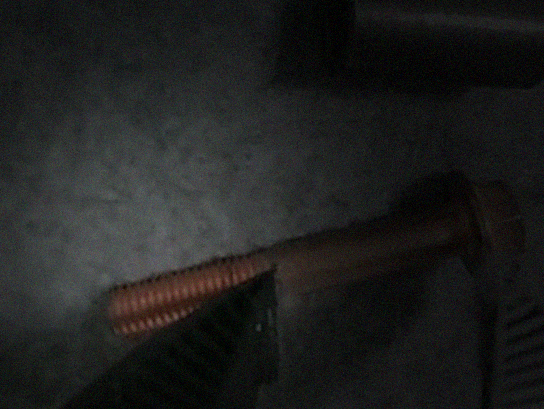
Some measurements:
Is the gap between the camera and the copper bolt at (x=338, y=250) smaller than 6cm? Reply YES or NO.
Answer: NO
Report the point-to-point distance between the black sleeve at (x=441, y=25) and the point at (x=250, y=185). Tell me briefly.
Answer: approx 3.8cm
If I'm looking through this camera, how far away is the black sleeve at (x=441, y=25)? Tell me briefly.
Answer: 9.6cm, roughly.
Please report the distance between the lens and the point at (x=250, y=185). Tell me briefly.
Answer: Roughly 11.1cm from the viewpoint.
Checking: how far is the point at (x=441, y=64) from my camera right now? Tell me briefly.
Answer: 9.9cm or so.
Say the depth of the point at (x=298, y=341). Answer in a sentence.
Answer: I'd estimate 13.0cm.
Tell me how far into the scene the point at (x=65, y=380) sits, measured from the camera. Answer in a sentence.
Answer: The camera is 12.3cm from the point at (x=65, y=380).
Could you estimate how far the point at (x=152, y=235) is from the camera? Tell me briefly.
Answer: 11.2cm, roughly.
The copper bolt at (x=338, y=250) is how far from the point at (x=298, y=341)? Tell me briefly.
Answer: Estimated: 2.2cm.
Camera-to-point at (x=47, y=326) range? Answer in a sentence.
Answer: The camera is 11.6cm from the point at (x=47, y=326).
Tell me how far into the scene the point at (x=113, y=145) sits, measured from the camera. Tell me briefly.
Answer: Maybe 10.3cm.
